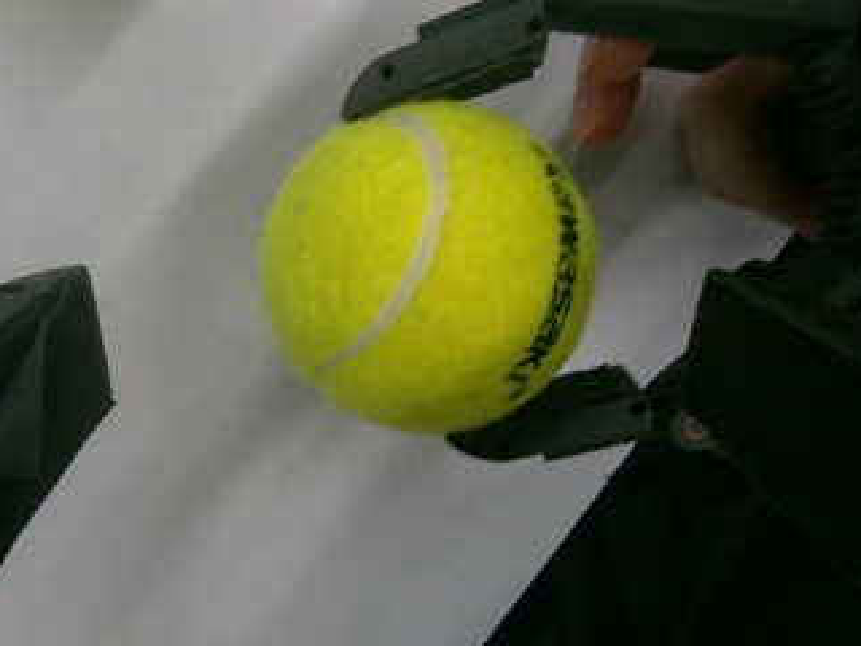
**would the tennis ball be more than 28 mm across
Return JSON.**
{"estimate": true}

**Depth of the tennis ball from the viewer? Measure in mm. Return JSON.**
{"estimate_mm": 95}

